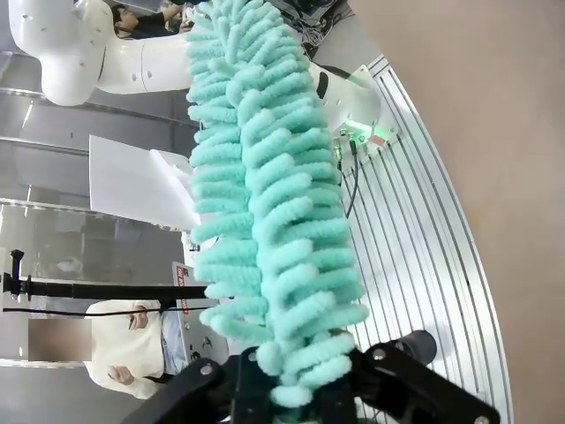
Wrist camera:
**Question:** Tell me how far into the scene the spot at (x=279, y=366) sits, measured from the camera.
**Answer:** I'd say 10.7cm.

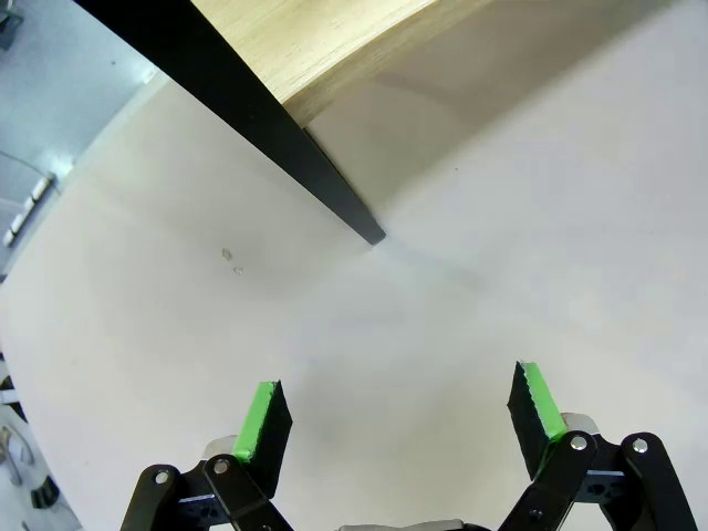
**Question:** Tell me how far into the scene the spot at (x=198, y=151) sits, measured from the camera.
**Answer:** I'd say 27.2cm.

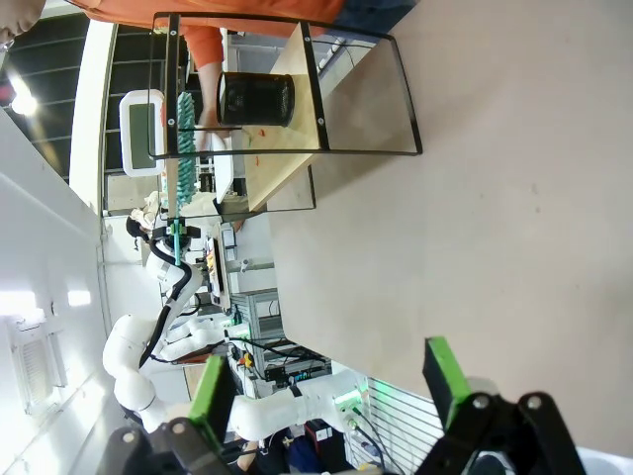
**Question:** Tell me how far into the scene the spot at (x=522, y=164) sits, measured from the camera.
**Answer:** I'd say 33.3cm.

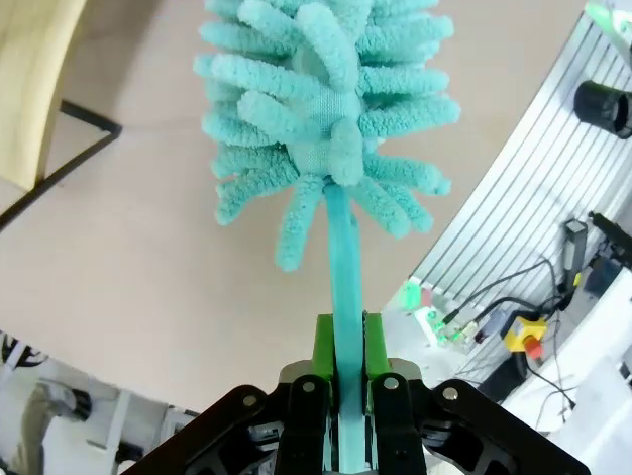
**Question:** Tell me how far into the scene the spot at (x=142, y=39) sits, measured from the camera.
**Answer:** I'd say 28.4cm.

